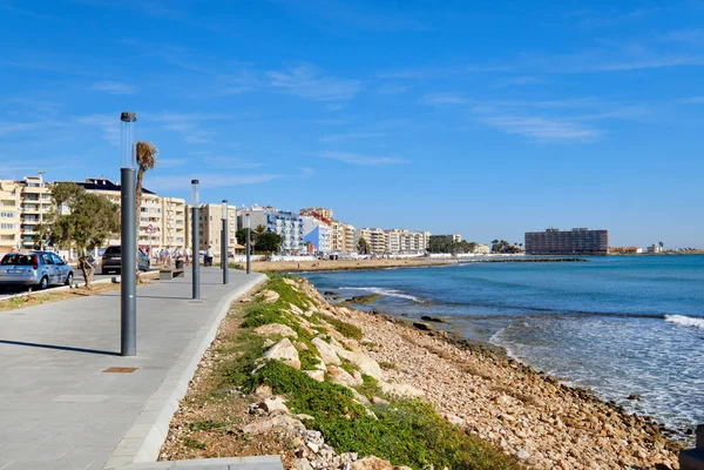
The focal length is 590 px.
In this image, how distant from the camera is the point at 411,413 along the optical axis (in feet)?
25.8

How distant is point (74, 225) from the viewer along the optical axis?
21.7 meters

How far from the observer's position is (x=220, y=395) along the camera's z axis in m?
6.59

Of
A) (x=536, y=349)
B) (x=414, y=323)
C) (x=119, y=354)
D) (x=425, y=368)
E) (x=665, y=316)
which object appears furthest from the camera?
(x=665, y=316)

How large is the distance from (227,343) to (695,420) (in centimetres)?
945

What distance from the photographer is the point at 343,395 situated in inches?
274

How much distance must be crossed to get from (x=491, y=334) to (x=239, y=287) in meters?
10.4

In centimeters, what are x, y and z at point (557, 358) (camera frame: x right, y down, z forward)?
(648, 390, 1866)

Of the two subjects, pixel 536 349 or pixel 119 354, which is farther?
pixel 536 349

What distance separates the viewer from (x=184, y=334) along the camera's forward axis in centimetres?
1031

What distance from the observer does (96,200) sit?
36.3 meters

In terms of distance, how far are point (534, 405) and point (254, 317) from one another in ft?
19.5

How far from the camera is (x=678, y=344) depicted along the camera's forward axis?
21688 millimetres

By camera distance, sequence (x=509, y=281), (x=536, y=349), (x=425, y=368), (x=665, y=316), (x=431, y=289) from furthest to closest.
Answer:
(x=509, y=281)
(x=431, y=289)
(x=665, y=316)
(x=536, y=349)
(x=425, y=368)

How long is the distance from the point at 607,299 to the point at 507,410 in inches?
1423

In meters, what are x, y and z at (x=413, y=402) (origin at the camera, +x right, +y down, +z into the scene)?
(0.91, 2.48, 8.80)

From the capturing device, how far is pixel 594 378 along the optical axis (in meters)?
15.7

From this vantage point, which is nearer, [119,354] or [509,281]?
[119,354]

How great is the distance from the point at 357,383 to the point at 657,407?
791 cm

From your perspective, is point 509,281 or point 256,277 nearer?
point 256,277

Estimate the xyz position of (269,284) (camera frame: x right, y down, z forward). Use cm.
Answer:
(-309, 187, 2217)

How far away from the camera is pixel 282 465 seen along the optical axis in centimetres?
438

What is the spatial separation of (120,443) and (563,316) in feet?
98.0
